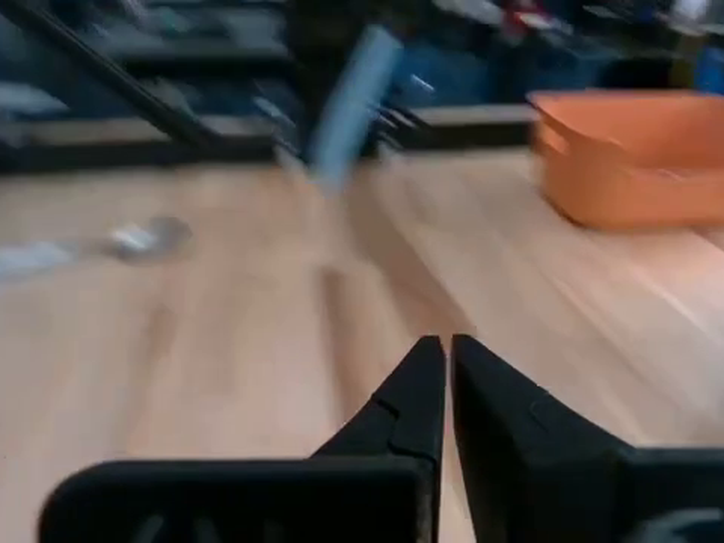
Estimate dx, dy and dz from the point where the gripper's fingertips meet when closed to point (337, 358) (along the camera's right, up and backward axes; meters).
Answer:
(-0.032, -0.028, -0.160)

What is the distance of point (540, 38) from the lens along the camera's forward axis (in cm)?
204.6

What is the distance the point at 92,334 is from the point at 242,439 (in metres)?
0.128

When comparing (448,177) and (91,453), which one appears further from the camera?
(448,177)

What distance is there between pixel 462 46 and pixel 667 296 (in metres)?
0.210

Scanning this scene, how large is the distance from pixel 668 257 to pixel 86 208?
0.479 meters

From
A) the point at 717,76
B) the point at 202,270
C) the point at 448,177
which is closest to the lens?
the point at 202,270

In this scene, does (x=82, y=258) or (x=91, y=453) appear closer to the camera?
(x=91, y=453)

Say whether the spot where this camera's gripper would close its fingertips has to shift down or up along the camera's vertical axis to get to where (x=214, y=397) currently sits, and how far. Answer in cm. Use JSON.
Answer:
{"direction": "down", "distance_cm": 4.3}

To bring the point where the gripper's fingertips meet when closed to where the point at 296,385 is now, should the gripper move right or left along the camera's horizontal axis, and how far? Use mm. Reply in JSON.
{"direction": "left", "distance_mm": 52}

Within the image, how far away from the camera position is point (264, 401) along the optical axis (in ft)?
0.795

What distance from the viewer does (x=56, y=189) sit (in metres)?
0.479

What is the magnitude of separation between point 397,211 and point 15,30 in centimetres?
42.1

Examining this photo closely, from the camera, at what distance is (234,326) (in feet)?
0.966

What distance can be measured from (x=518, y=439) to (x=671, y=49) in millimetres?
2677

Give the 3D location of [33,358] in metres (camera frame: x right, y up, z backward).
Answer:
(-0.176, -0.047, -0.275)

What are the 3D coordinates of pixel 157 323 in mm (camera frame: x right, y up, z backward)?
(-120, -31, -298)

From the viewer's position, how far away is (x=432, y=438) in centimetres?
6.2

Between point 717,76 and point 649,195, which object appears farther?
point 717,76

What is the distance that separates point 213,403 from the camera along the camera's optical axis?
0.243 m

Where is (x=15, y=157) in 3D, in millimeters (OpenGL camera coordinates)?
(-335, 111, -499)

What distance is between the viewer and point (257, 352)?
10.79 inches

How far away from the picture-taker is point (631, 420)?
22.3cm

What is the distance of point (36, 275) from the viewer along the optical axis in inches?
13.69

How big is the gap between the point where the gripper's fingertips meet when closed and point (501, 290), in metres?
0.224

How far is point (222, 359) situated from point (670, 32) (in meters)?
2.545

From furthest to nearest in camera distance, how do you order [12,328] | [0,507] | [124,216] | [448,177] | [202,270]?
[448,177]
[124,216]
[202,270]
[12,328]
[0,507]
